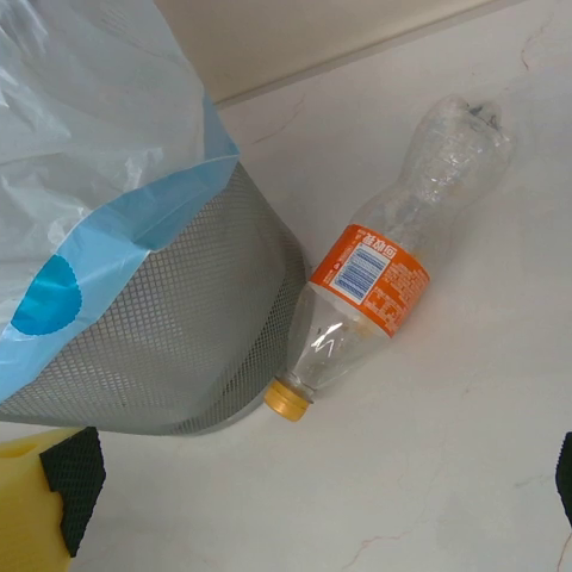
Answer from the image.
Would the translucent white bag at (80, 116) need to be nudged right or left to be horizontally centred in the image? Answer: right
Pick the translucent white bag at (80, 116) as your reference: is the bottle at (364, 288) to the left or to the right in the frame? Answer: right
Vertically in the image, from the translucent white bag at (80, 116) to the bottle at (364, 288): up or down? Answer: down
